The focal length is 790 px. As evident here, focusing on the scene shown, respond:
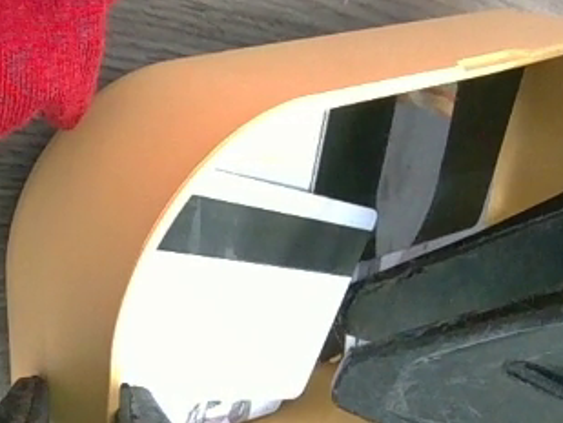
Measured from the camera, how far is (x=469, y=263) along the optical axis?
21.5 cm

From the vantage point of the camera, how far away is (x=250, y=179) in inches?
6.90

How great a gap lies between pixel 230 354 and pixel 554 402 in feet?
0.225

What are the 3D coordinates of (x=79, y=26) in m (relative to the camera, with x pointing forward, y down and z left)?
(0.110, -0.026, 0.028)

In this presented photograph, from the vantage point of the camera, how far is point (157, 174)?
0.399 ft

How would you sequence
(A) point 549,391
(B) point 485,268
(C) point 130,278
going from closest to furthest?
1. (C) point 130,278
2. (A) point 549,391
3. (B) point 485,268

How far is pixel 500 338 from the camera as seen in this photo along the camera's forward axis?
6.68 inches

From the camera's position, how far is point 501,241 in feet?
0.698

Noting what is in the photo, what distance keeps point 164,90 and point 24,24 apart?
0.037 m

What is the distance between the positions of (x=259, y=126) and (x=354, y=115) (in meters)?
0.074

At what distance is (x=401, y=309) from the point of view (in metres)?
0.219

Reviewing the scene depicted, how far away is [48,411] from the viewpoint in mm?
123

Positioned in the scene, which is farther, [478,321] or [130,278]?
[478,321]

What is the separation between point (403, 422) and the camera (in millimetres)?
179

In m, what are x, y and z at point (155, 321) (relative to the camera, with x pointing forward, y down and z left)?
(0.167, 0.023, 0.027)

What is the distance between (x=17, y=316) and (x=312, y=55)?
74 millimetres

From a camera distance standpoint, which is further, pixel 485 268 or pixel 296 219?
pixel 485 268

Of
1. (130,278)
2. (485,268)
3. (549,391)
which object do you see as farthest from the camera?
(485,268)

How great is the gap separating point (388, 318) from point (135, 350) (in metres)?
0.080

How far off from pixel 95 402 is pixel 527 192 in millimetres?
180

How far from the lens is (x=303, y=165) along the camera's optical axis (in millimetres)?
188

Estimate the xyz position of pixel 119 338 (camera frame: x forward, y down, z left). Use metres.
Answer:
(0.117, 0.019, 0.025)

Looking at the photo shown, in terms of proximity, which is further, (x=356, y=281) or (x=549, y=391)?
(x=356, y=281)
